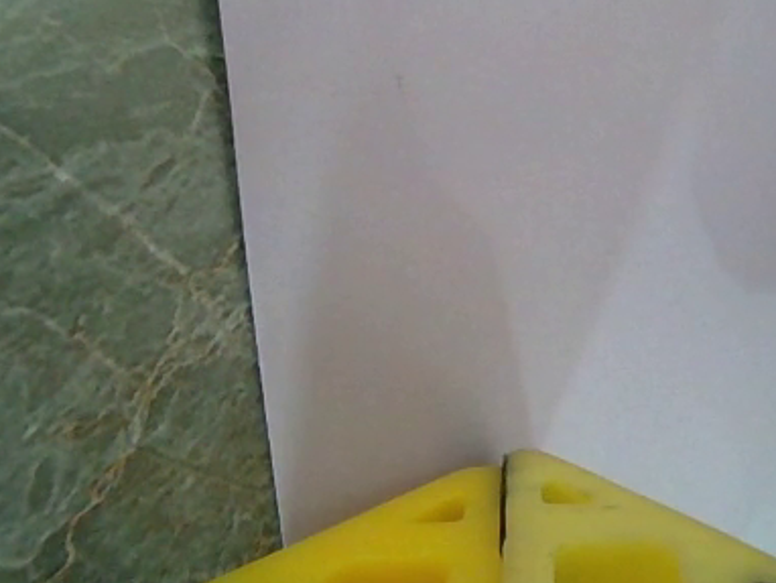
The axial distance from the jaws to the paper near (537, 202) is 2.0 cm.
Before approaching the paper, the arm must first move 0.2 cm right and 2.9 cm up.
